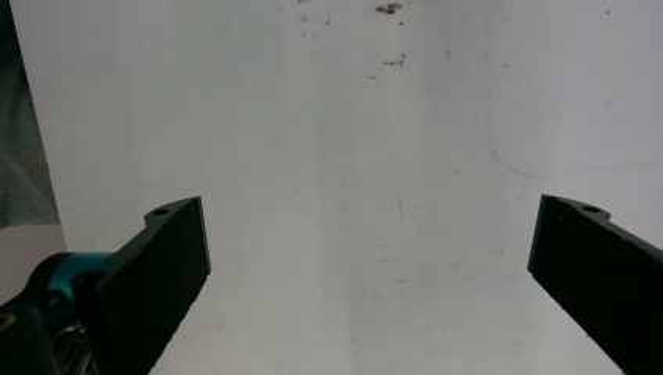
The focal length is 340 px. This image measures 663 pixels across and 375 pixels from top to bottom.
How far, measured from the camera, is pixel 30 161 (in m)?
0.289

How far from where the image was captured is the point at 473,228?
0.784ft

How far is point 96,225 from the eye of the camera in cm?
23.7

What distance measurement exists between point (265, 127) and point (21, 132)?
22.9 centimetres

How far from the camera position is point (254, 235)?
0.238m

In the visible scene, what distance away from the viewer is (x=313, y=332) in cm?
24.9

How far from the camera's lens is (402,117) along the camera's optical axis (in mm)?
228

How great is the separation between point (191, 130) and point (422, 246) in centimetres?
17.8

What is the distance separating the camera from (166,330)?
0.256 feet

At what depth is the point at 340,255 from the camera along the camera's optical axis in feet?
0.791

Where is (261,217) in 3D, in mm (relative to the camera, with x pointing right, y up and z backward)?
(-48, -22, -237)

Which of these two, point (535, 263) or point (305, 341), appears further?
point (305, 341)

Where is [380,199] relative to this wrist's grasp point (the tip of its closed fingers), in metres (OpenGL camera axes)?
(0.025, -0.002, -0.123)

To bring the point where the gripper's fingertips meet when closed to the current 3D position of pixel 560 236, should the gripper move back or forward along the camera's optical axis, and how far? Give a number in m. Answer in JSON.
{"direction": "back", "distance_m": 0.024}

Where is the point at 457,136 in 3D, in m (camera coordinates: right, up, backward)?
(0.085, 0.034, -0.230)

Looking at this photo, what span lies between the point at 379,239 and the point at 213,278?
0.122 m

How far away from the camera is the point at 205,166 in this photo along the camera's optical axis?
23.1cm

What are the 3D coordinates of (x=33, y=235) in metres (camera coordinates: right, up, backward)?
(-0.762, -0.124, -0.864)

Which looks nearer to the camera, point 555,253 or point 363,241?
point 555,253

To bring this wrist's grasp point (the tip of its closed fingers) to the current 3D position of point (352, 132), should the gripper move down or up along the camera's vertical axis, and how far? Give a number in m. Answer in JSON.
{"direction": "up", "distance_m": 0.043}

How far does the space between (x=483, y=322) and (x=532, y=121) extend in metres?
0.148

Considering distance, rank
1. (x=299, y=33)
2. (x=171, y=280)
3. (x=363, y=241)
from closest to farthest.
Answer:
1. (x=171, y=280)
2. (x=299, y=33)
3. (x=363, y=241)

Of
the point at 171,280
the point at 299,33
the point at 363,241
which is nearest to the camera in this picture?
the point at 171,280

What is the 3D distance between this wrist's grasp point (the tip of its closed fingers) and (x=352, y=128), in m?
0.125

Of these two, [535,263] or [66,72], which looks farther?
[66,72]

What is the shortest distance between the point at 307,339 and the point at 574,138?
0.775 feet

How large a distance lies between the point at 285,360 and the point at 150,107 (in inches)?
8.03
